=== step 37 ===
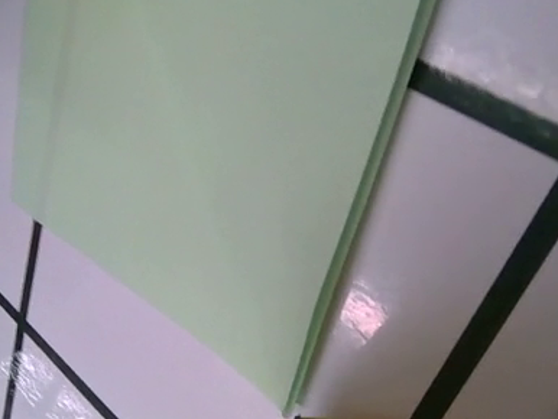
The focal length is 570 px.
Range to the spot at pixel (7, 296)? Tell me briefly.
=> About 0.156m.
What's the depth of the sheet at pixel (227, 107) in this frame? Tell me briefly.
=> Depth: 0.099m.
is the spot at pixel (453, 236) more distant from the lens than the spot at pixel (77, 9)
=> Nope
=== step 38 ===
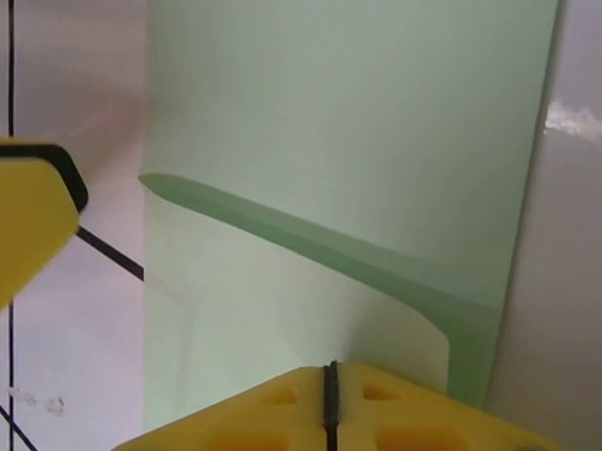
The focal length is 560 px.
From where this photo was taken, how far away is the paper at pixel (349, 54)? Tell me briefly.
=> Roughly 0.096m.
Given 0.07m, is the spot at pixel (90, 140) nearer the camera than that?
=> Nope
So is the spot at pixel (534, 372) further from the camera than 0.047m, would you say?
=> Yep
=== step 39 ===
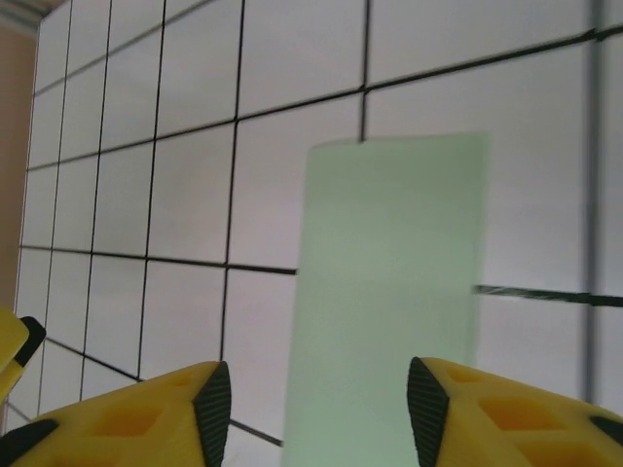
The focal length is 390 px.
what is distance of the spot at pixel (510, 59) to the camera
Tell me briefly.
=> It's 0.162m away.
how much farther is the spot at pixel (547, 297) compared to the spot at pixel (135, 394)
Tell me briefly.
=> Close to 0.076m.
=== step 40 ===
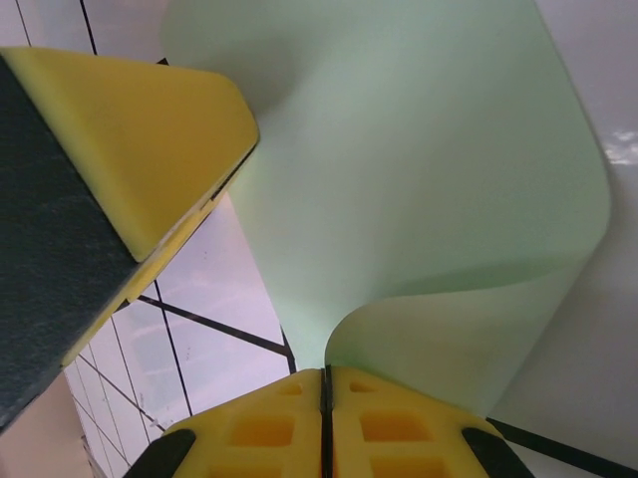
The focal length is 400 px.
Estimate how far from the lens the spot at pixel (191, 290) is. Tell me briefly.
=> Close to 0.170m.
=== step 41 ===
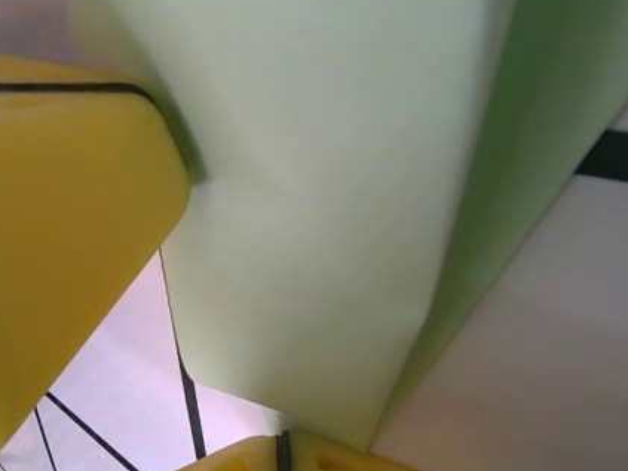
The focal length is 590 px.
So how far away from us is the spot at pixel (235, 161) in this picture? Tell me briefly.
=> 0.076m, roughly.
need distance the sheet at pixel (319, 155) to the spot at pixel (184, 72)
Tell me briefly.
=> ~0.023m
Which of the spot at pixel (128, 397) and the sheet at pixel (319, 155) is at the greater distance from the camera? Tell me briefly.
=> The spot at pixel (128, 397), it's more distant.
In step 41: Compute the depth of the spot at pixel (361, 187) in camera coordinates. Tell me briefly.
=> The spot at pixel (361, 187) sits about 0.065m away.
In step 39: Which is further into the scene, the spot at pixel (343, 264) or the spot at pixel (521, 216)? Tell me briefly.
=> The spot at pixel (343, 264).
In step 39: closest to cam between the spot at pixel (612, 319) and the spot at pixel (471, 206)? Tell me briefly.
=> It's the spot at pixel (612, 319).
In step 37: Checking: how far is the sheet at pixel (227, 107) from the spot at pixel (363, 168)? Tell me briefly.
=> Looks like 0.028m.
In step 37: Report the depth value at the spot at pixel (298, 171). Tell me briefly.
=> It's about 0.092m away.
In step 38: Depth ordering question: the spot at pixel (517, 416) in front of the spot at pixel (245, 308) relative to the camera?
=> Yep
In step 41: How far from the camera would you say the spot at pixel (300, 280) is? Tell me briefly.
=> 0.077m.
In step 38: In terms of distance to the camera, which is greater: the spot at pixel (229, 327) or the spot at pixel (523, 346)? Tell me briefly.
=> The spot at pixel (229, 327).
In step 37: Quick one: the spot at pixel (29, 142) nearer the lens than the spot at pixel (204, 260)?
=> Nope
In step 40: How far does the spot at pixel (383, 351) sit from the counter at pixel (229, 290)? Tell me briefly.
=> 0.074m
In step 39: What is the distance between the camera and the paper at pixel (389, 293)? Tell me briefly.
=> I'd say 0.188m.
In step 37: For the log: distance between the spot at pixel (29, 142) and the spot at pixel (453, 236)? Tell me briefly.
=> Somewhere around 0.104m.
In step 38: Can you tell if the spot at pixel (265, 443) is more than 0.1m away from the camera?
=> Nope
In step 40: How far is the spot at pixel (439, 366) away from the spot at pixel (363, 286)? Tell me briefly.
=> Around 0.026m.
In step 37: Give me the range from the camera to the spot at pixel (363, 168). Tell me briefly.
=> It's about 0.085m away.
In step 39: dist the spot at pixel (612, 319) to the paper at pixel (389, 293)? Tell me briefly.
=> The distance is about 0.087m.
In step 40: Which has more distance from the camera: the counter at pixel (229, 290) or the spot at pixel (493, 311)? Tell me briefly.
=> the counter at pixel (229, 290)
